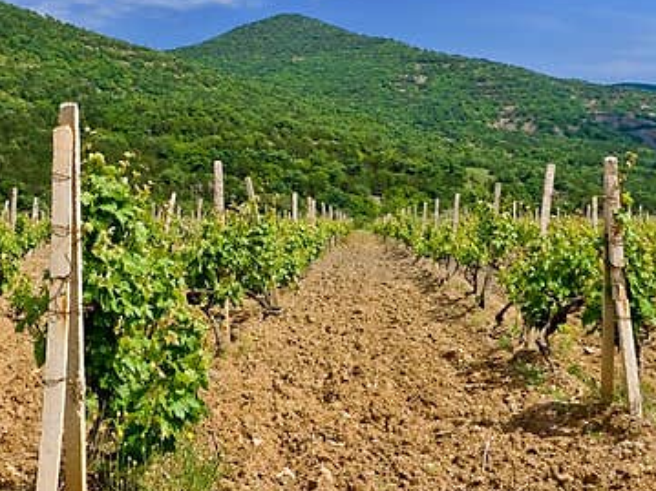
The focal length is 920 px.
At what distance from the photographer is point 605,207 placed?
29.4 ft

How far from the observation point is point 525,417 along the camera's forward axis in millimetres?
9388

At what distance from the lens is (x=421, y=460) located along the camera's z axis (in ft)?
26.0

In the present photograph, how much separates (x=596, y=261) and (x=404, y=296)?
1014 cm

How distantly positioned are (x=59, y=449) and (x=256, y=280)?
11148 mm

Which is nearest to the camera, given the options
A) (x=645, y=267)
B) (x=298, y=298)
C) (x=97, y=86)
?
(x=645, y=267)

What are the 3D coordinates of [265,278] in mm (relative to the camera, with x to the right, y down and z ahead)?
(-1124, 556, 16374)

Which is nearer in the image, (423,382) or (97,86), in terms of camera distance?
(423,382)

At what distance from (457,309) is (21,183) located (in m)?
37.6

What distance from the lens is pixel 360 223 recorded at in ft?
178

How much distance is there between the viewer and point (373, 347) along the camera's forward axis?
44.2 ft

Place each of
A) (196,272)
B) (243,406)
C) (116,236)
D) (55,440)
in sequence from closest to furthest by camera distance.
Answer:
(55,440) < (116,236) < (243,406) < (196,272)

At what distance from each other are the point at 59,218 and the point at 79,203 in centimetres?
43

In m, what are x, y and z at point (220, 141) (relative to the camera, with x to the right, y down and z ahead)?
(-7.35, -7.04, 61.61)

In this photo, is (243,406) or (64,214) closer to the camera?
(64,214)

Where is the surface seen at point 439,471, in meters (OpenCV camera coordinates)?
(0.83, 1.73, 7.66)

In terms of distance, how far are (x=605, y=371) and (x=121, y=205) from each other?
506cm

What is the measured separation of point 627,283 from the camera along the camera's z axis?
1085 centimetres

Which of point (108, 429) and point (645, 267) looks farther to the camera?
point (645, 267)

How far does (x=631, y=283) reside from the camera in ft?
35.5

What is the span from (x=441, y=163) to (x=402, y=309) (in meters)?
51.7

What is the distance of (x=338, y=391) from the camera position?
10.4 meters

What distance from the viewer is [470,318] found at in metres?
16.8
